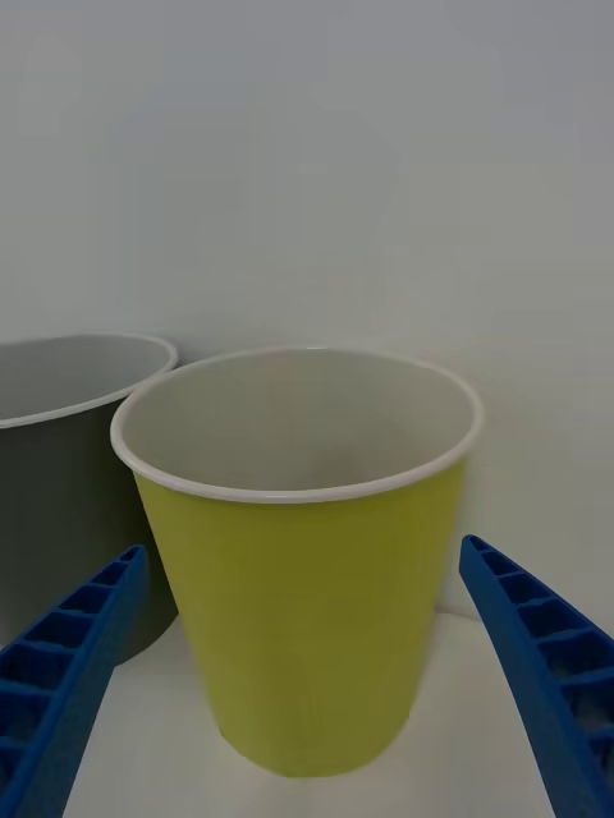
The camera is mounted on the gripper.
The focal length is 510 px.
Q1. How much is the width of the light green bin @ (307, 600)? Round it.
A1. Roughly 7 inches.

Q2. The light green bin @ (307, 600) is how far from the camera? Round it.
A2. Roughly 9 inches.

Q3. Give an estimate of the distance between the light green bin @ (307, 600) and the gray bin @ (64, 499). Round it.
A3. Roughly 7 inches.

Q4. How long does the light green bin @ (307, 600) measure from end to end? Round it.
A4. Roughly 11 inches.

